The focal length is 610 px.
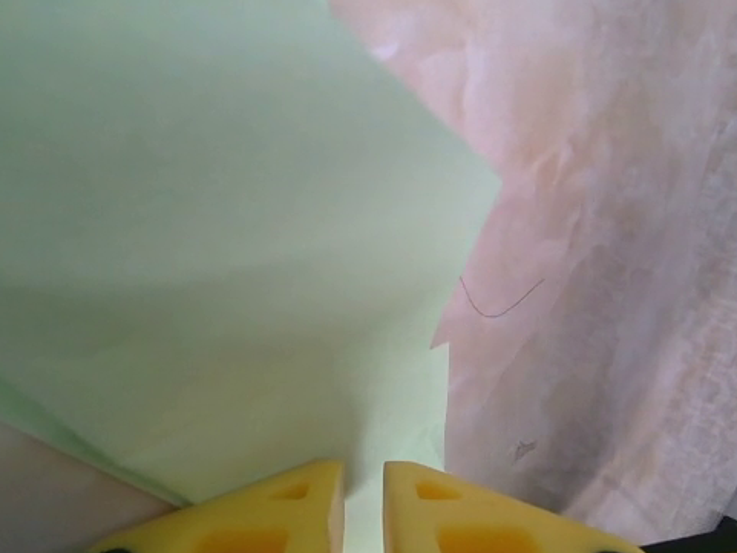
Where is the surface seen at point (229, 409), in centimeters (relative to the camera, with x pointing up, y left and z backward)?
(-1.7, 1.8, -7.8)

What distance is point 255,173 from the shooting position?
73mm

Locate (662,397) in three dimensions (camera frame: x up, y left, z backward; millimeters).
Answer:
(-46, -112, -232)

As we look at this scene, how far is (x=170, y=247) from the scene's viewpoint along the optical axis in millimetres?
66

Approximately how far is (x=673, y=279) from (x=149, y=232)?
0.627ft

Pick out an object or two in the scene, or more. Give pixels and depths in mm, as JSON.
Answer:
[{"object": "green paper", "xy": [155, 172], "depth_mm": 63}]

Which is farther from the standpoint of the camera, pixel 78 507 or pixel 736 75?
pixel 736 75

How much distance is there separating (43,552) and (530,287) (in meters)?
0.10

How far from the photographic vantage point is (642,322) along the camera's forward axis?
0.19 metres

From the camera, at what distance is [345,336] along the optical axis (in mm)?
92

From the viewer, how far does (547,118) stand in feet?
0.39

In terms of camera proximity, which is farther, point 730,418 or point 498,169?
point 730,418

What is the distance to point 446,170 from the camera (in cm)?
10.0

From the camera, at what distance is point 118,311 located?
0.208ft

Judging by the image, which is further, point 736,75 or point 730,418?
point 730,418

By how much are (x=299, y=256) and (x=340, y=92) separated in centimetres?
2.2

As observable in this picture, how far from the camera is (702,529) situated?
373mm

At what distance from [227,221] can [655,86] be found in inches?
5.16
